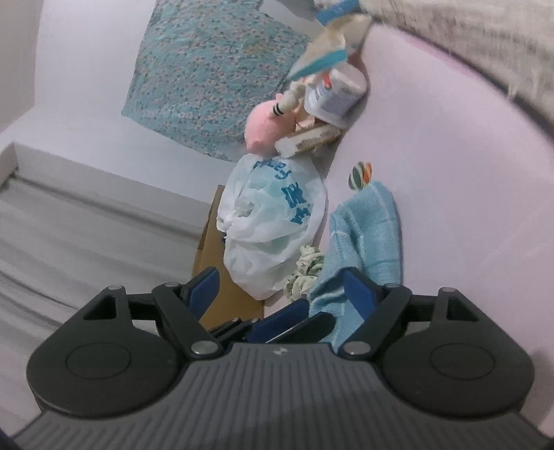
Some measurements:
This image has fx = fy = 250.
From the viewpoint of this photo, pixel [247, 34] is 152.7 centimetres away.
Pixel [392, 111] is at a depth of 22.3 centimetres.
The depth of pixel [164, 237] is 189.3 centimetres.
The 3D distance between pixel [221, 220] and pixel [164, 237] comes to 172.5 centimetres.
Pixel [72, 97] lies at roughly 163.4 centimetres from the camera.
